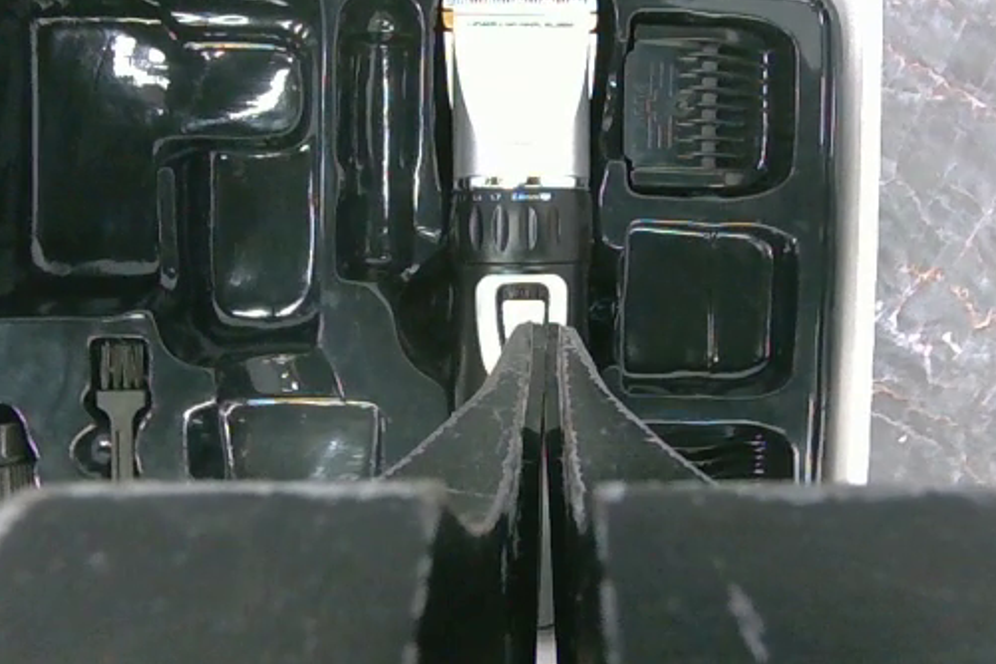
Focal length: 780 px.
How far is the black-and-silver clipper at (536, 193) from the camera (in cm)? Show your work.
True size ≈ 3.9 cm
Edge pixels: (453, 196), (588, 192)
Size in the image = √((588 - 453)² + (196 - 192)²) = 135 px
Distance = focal length × true size / size in the image = 780 × 3.9 / 135 = 22.5 cm
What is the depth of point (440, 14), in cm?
21.9
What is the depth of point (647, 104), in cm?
22.9
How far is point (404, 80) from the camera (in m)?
0.22
